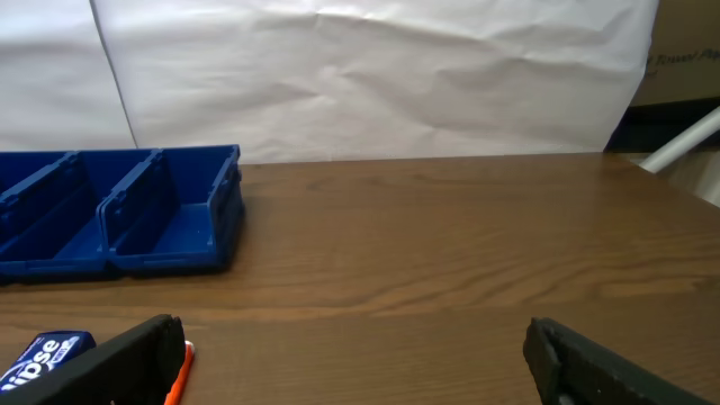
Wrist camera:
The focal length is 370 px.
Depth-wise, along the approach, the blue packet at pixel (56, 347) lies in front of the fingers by 10.5 cm.
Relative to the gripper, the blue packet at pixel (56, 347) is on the left.
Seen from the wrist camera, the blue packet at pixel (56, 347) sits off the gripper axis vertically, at 13.9 cm down.
